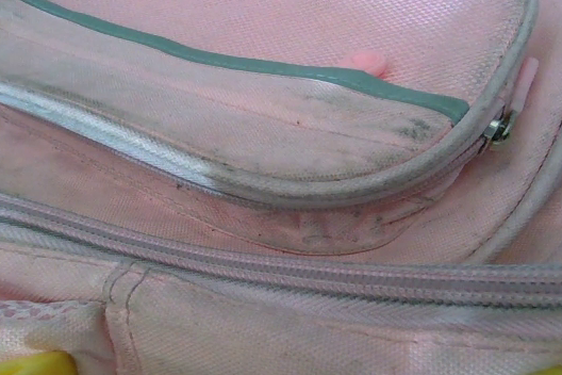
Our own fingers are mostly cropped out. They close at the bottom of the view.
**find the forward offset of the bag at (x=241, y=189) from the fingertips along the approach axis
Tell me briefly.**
About 27 mm, forward only.

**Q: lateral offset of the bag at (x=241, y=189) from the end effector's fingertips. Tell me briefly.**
It's 11 mm to the left.

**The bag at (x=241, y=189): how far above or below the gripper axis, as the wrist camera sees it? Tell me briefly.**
Looks like 33 mm up.

